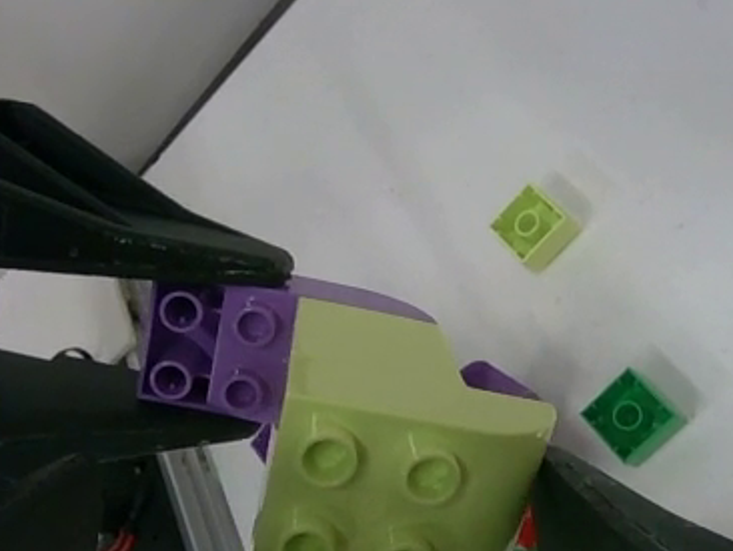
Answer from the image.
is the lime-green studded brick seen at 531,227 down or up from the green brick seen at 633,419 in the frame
up
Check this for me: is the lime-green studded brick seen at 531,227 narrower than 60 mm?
yes
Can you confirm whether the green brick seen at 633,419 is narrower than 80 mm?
yes
